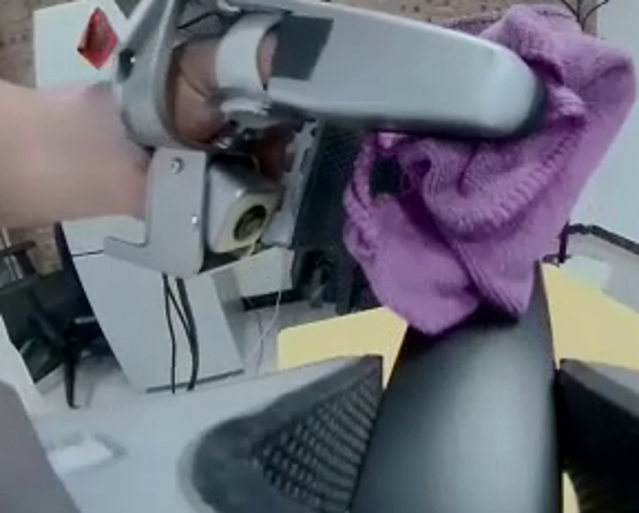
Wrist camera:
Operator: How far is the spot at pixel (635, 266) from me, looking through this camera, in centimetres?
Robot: 146.2 centimetres
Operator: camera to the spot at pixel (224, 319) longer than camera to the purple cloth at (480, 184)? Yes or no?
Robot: yes
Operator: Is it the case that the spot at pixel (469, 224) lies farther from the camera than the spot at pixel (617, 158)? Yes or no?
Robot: no
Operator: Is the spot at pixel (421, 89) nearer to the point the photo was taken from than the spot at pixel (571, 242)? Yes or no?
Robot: yes
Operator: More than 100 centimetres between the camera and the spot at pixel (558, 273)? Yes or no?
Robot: no
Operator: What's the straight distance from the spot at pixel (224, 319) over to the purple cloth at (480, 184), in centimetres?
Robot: 136.5 centimetres
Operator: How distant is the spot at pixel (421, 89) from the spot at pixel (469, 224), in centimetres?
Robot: 4.8 centimetres
